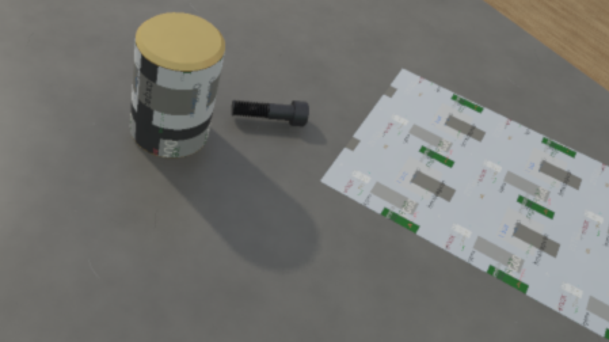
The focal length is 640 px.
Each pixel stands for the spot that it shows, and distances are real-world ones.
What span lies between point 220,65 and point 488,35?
16.66 inches

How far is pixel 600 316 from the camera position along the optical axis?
578 millimetres

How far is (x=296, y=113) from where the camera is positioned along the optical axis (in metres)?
0.624

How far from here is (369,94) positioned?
703 millimetres

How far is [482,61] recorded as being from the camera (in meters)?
0.790

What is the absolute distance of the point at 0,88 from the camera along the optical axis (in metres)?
0.578

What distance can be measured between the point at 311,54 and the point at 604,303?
14.38 inches

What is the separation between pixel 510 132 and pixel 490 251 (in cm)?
16.9

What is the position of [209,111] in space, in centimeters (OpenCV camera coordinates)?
(-8.3, -5.2, 55.7)

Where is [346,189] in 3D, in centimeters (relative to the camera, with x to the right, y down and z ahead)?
(3.6, 1.7, 60.3)

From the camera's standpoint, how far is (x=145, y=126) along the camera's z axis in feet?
1.793

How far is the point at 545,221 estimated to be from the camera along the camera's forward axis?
25.12 inches

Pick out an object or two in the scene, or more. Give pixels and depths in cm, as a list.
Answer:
- bolt (273,111): 62.3 cm

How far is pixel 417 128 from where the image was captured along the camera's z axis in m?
0.684
